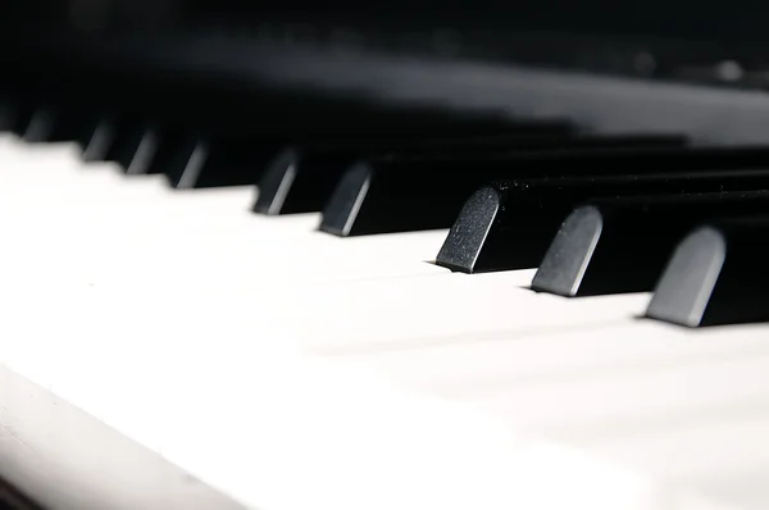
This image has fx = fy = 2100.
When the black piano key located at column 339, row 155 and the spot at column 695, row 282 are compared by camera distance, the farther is the black piano key located at column 339, row 155.
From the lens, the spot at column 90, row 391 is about 11.7 inches away.
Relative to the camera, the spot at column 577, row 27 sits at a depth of 17.3 inches.
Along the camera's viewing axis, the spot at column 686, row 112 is 16.0 inches out.
